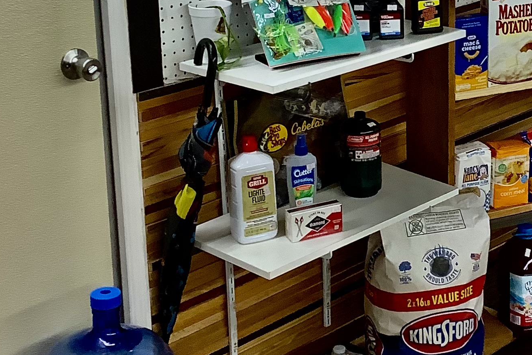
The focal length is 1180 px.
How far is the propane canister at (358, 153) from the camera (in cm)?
283.5
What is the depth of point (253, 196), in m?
2.514
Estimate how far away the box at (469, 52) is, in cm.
288.8
